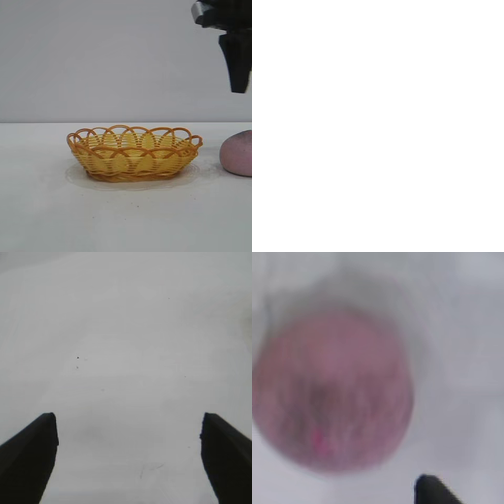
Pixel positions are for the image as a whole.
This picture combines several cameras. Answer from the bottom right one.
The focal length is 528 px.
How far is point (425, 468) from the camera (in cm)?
25.0
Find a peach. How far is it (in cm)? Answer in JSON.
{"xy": [330, 390], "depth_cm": 18.7}
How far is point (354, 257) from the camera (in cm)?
20.5
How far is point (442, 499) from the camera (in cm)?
10.8
